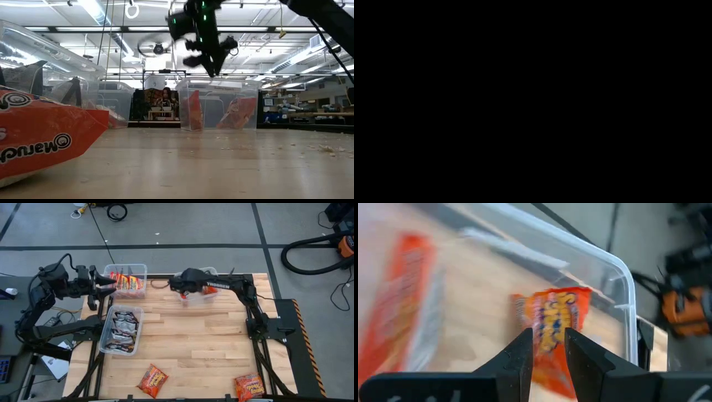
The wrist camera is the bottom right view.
What forward distance along the gripper's axis separates the fingertips from the orange-red noodle packet @ (554,321)? Use mm. Answer in JSON. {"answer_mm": 119}
Which direction, left or right, aligns the end effector with the orange-red noodle packet @ (554,321)? Answer in JSON. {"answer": "right"}
